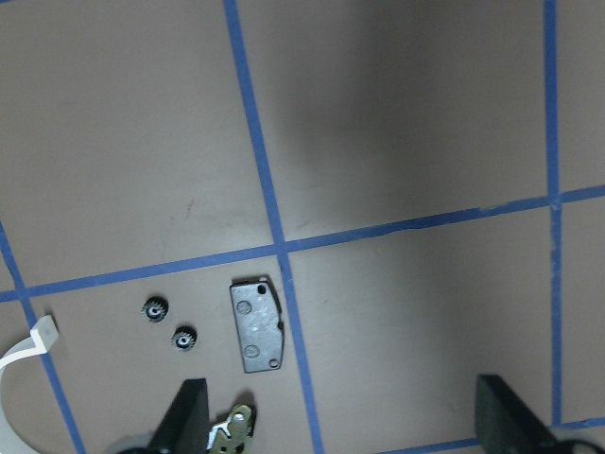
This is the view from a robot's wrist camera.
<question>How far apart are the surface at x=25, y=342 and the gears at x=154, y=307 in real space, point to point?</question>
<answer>130 mm</answer>
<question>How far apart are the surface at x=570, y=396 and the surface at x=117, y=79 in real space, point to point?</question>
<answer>510 mm</answer>
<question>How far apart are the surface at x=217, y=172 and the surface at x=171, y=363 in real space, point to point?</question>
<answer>192 mm</answer>
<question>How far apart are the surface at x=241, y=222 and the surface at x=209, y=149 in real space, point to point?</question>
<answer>68 mm</answer>
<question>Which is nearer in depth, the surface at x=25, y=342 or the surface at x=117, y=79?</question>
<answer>the surface at x=117, y=79</answer>
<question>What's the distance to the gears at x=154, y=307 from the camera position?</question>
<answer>398 mm</answer>
